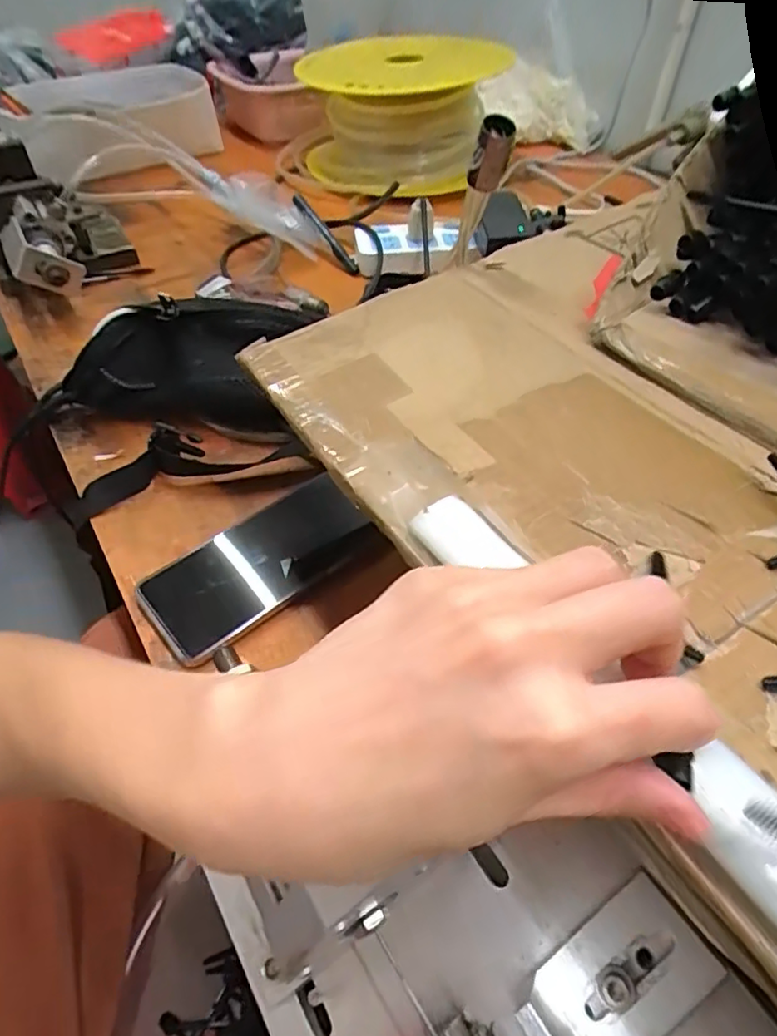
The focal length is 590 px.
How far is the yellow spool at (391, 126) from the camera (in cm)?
78.8
